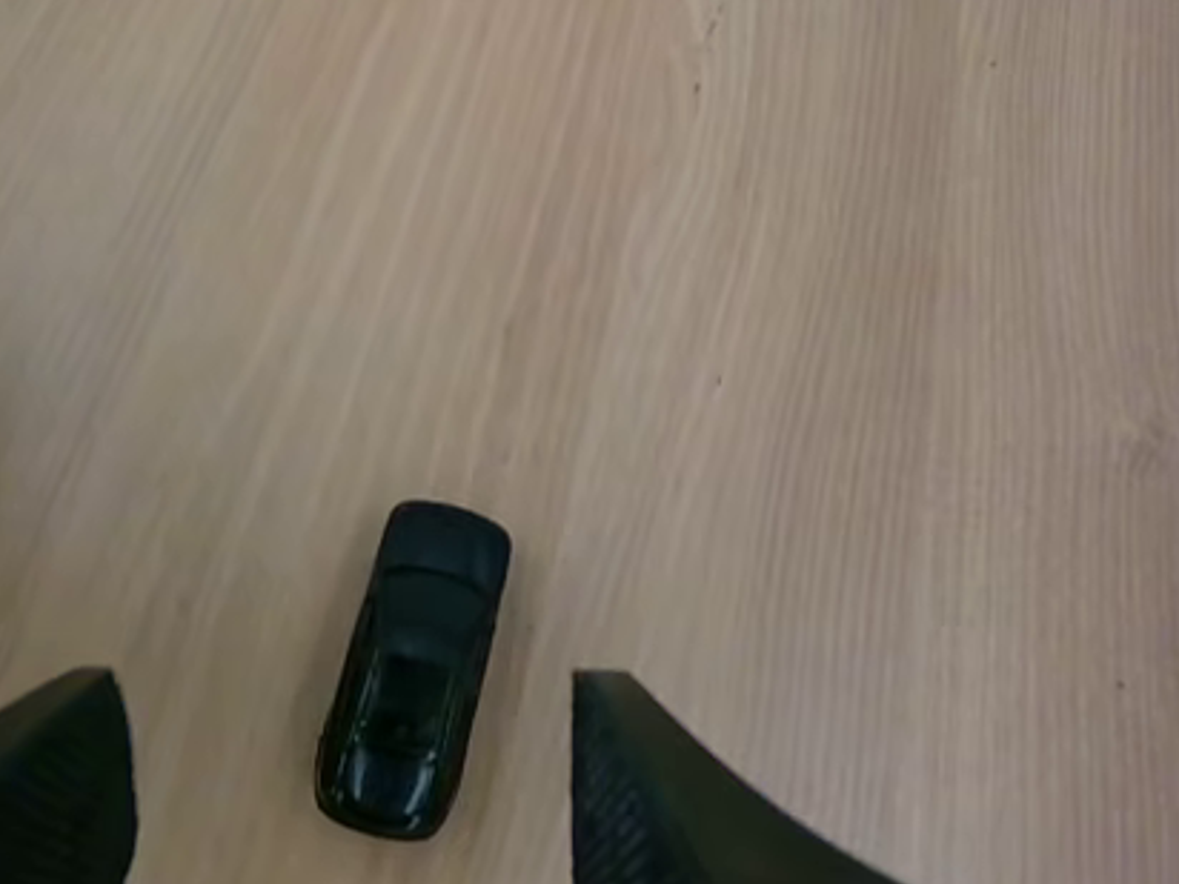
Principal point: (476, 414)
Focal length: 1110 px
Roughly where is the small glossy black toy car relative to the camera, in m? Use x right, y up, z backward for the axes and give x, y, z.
(-0.015, -0.060, -0.208)
